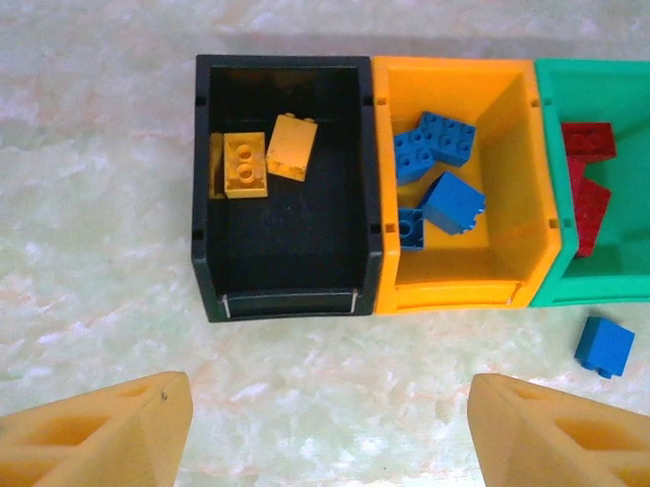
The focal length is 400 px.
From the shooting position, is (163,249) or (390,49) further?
(390,49)

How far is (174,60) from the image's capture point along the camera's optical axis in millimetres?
349

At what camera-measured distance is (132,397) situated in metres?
0.076

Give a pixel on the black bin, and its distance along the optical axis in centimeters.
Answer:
[209,183], 25.8 centimeters

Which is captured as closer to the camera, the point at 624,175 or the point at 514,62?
the point at 514,62

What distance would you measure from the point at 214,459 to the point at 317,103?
0.938ft

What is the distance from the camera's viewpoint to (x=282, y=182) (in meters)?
0.336

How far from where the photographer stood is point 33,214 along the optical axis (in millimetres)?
317

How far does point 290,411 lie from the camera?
30.9 cm

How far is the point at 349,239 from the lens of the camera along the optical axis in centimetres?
32.5

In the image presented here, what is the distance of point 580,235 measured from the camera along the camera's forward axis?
12.92 inches

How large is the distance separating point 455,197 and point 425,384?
15.2 cm

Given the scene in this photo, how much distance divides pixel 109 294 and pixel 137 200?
0.079 metres

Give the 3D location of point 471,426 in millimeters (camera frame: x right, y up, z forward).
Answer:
(34, -43, 92)

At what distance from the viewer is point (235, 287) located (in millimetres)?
317

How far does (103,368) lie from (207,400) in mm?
83

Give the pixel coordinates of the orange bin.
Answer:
[457,274]

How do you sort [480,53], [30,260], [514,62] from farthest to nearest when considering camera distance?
[480,53] > [30,260] > [514,62]

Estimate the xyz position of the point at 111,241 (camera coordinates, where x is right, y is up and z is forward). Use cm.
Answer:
(-17.2, 0.1, 31.9)

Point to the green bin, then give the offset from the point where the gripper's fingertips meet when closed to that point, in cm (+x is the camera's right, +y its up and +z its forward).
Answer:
(609, 76), offset (21.3, 15.5, 20.2)
